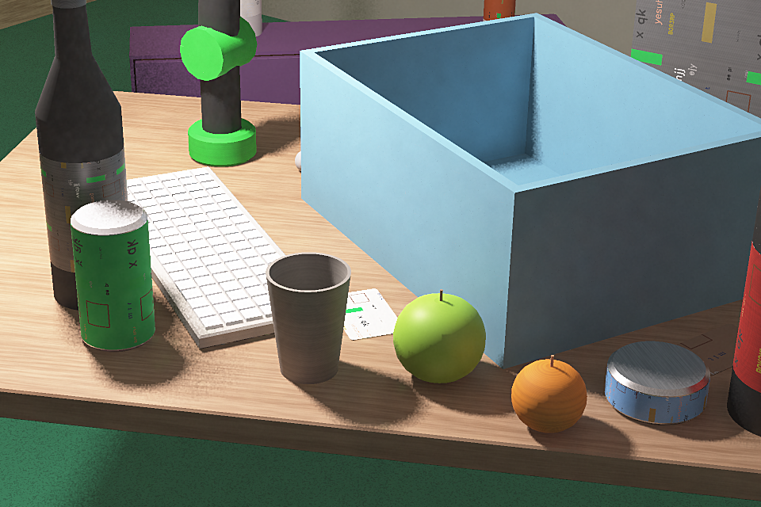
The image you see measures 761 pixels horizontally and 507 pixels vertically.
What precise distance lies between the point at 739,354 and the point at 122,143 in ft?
1.873

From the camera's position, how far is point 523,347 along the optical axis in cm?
121.6

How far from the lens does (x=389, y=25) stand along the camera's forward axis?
2.597m

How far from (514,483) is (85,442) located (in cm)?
75.0

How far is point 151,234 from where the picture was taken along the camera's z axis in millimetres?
1402

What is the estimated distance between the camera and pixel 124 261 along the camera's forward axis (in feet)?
3.897

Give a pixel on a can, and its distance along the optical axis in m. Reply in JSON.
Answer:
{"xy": [113, 275], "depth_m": 1.190}

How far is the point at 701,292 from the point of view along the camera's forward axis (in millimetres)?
1302

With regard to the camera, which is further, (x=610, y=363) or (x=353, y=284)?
(x=353, y=284)

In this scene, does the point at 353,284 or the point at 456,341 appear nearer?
the point at 456,341

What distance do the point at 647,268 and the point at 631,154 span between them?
24.2 centimetres

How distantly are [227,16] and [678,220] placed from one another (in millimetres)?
572

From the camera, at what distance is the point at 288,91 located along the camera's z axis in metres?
2.480

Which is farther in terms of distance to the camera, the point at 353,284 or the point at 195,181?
the point at 195,181

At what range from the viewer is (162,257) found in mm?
1357

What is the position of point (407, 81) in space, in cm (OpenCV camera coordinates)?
(3.0, -18.8, 151.7)

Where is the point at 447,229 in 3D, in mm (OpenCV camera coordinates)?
(60, -22, 1249)

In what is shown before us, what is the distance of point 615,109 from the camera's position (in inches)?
57.86
